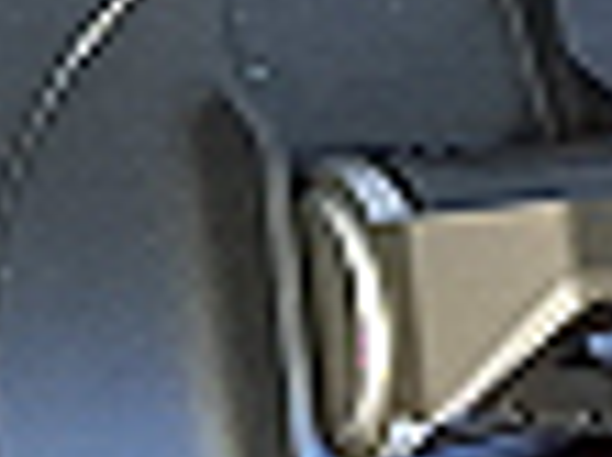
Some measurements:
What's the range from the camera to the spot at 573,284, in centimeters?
About 30.1 cm.

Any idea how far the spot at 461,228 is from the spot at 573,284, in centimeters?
About 5.4 cm.

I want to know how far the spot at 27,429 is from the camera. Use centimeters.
About 44.2 cm.

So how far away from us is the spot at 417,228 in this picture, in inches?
About 14.5 in.

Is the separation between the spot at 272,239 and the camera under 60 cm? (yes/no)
Yes.

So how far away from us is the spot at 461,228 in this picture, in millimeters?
About 344 mm.

